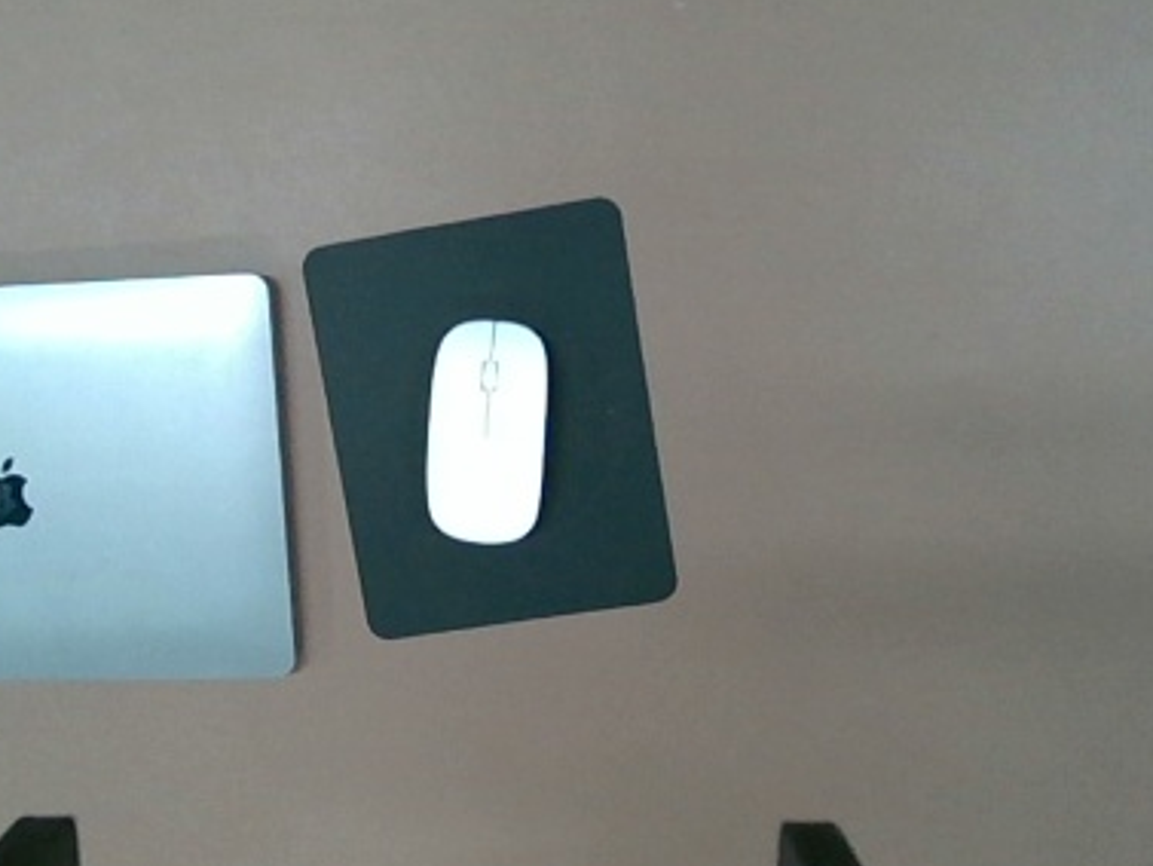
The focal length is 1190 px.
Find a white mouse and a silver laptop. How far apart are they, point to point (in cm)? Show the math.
White mouse: pixel (487, 374), depth ≈ 58.7 cm
Silver laptop: pixel (19, 481), depth ≈ 62.3 cm
Difference in the image plane ≈ 25.3 cm
Depth difference = 62.3 - 58.7 = 3.6 cm
Distance = √(difference in the image plane² + depth difference²) = √(25.3² + 3.6²) = 25.6 cm
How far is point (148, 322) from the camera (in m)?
0.607
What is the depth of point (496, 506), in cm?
59.6
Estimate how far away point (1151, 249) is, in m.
0.578
